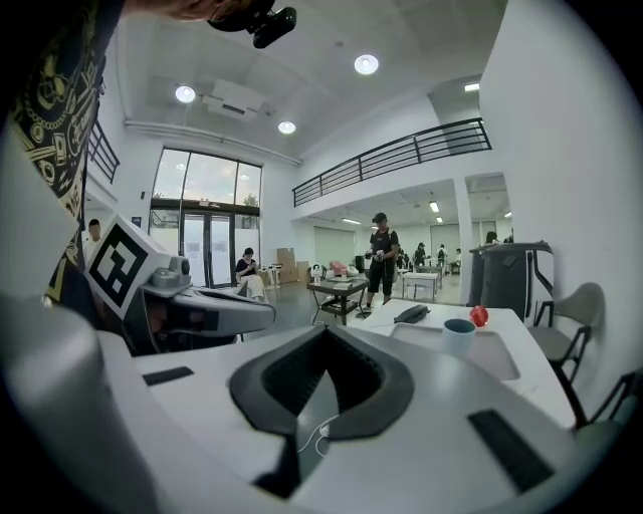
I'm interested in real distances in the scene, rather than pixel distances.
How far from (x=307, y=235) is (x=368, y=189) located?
11.393ft

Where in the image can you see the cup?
[459,334]

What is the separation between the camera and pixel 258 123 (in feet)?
12.842

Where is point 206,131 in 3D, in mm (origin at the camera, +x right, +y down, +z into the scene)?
(-3607, -3703, 3123)

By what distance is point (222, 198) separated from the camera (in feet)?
13.990

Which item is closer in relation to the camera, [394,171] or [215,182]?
[394,171]

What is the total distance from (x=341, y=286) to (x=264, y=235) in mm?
4268

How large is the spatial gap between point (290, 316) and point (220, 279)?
3.191 meters

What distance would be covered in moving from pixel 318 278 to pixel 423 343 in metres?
1.568

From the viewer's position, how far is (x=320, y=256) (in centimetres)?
668.5

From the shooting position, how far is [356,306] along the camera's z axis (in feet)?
6.294

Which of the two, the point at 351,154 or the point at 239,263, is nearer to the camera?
the point at 239,263

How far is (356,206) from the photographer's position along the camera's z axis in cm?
445.5

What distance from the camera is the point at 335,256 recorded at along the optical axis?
715.1 centimetres

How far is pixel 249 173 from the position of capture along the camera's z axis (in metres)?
4.865

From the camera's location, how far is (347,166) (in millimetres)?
4052

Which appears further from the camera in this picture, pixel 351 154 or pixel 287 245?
pixel 287 245

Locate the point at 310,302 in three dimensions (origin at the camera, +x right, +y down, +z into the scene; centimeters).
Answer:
(-33.8, 115.9, 342.1)
